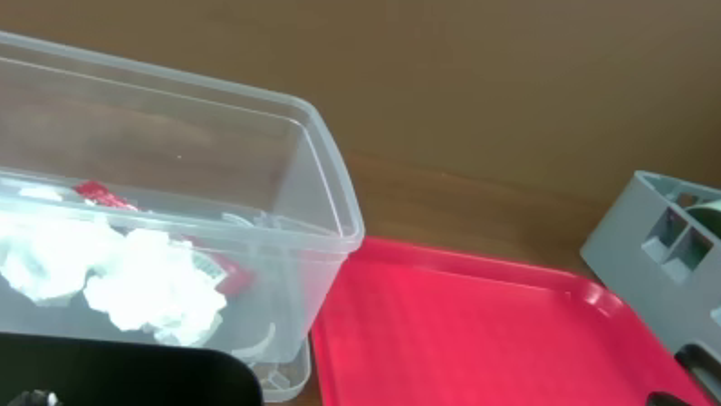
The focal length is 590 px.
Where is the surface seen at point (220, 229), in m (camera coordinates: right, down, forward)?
(-0.063, 0.012, 0.263)

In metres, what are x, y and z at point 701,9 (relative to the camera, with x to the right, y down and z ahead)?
(0.388, -0.219, 0.670)

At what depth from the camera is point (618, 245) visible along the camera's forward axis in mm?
569

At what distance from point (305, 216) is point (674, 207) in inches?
13.52

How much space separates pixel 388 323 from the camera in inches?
16.18

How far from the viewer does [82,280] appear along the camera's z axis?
267mm

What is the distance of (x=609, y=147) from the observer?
74.3 cm

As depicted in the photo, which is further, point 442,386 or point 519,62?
point 519,62

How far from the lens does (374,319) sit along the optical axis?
408mm

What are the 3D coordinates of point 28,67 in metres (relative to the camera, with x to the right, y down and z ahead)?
(-0.212, -0.086, 0.373)

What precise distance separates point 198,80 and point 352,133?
26.1 cm

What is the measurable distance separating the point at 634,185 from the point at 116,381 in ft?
1.605

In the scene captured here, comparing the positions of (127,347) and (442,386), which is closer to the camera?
(127,347)

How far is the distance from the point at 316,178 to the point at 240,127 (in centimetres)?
8.3

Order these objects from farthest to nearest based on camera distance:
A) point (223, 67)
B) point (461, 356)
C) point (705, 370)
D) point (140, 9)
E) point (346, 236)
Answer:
point (223, 67) → point (140, 9) → point (705, 370) → point (461, 356) → point (346, 236)

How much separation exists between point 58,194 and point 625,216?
49.3 centimetres

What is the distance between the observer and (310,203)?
380 millimetres

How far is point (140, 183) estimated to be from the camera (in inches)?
16.94

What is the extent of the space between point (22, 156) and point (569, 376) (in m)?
0.415

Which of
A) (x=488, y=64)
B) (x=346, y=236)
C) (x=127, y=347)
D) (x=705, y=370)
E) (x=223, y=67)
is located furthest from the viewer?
(x=488, y=64)

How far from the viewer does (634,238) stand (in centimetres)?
55.2

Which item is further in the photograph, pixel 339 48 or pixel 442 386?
pixel 339 48

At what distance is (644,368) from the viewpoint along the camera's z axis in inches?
18.00
